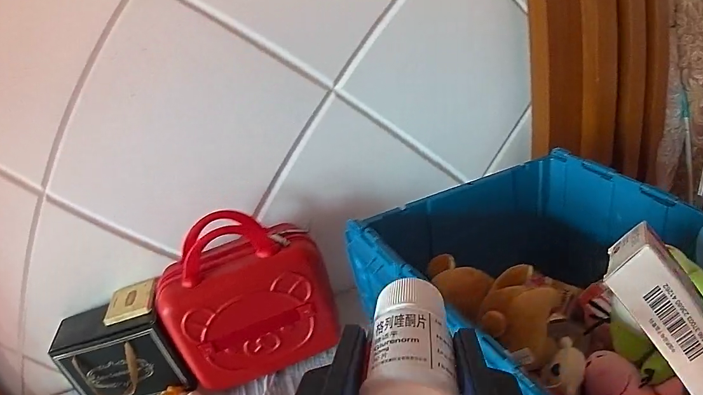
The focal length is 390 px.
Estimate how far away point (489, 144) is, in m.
0.89
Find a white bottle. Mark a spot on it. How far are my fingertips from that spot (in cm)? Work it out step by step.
Where the fingertips would meet: at (404, 340), depth ≈ 13.1 cm
White bottle: at (409, 360), depth ≈ 9.9 cm
Forward = object depth - fingertip depth = 9.9 - 13.1 = -3.2 cm
Right of the fingertips ≈ 0.1 cm
Down from the fingertips ≈ -0.3 cm
Total distance = √(forward² + right² + down²) = √((-3.2)² + 0.1² + (-0.3)²) = 3.2 cm
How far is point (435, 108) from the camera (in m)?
0.79
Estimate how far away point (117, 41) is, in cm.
45.3
